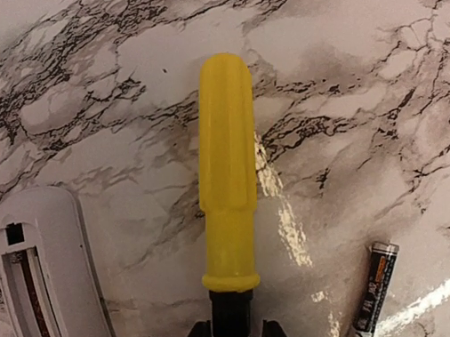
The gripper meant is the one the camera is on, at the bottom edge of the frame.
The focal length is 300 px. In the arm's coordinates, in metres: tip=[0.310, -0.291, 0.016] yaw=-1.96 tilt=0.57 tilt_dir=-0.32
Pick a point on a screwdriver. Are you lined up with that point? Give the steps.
Screwdriver: pixel (227, 170)
Going straight down, the gripper lands at: (237, 334)
Gap right in the picture ≈ -0.001 m
Gap up in the picture ≈ 0.055 m
Picture right, in the arm's axes = (cos(yaw), sin(yaw)) = (cos(-1.96), sin(-1.96)) = (-0.379, -0.925)
Picture up, in the arm's axes = (-sin(yaw), cos(yaw)) = (0.925, -0.379)
Move = gap right × picture right + gap up × picture up = -0.001 × (-0.379, -0.925) + 0.055 × (0.925, -0.379) = (0.051, -0.020) m
New position = tip + move = (0.310, -0.291) + (0.051, -0.020) = (0.361, -0.311) m
Distance to move = √(0.051² + (-0.020)²) = 0.055 m
Lined up (within 0.02 m)? 0.055 ≥ 0.02, so no
